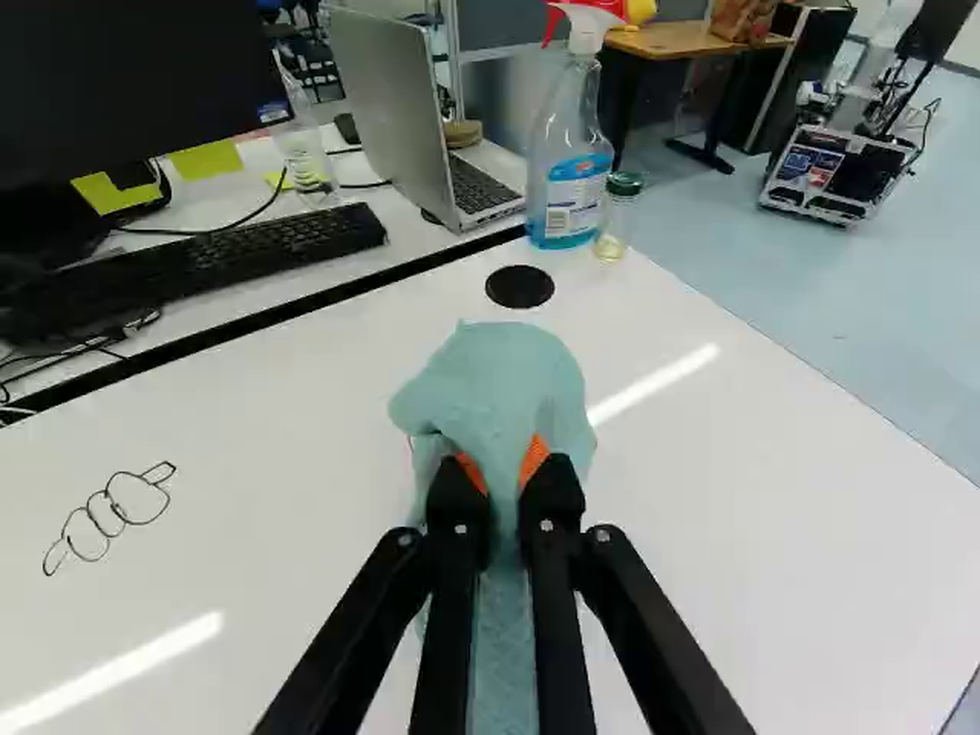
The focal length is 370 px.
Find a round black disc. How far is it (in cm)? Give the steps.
Pixel: (518, 287)
Edges: (486, 287), (553, 287)
Size in pixels = 553 - 486 = 67 px
True size: about 8.8 cm
Depth = focal length * true size / size in pixels = 370 * 8.8 / 67 = 48.6 cm
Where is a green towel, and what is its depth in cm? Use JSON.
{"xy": [501, 383], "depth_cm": 14.4}
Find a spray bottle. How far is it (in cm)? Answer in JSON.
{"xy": [570, 153], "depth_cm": 43.8}
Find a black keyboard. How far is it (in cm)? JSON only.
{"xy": [83, 299], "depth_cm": 42.2}
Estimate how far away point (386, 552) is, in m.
0.118
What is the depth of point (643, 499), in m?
0.306
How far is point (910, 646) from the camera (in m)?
0.236
